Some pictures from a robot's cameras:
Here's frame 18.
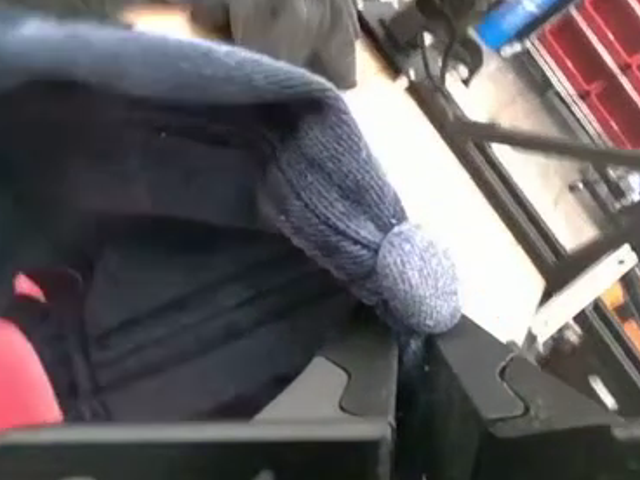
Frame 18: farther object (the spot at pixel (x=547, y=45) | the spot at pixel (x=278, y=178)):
spot at pixel (x=547, y=45)
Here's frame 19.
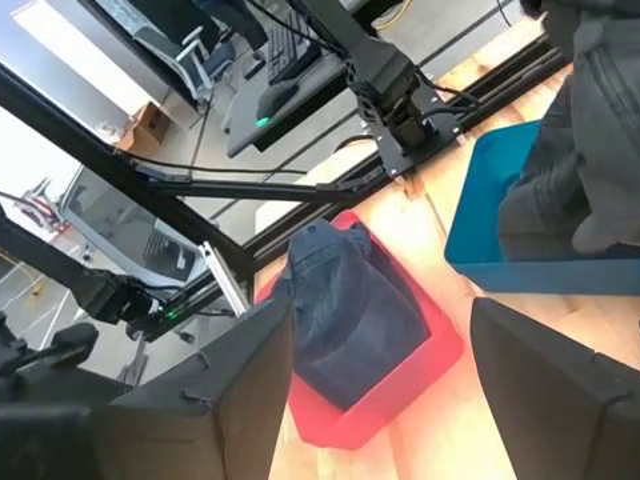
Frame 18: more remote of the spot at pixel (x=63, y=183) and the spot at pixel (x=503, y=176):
spot at pixel (x=503, y=176)
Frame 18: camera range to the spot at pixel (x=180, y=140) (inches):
4.7
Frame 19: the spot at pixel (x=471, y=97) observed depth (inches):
25.2
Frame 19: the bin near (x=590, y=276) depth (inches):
13.9
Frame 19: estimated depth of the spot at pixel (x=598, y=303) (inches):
14.7
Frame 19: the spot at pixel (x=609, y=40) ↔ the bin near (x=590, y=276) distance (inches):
7.7
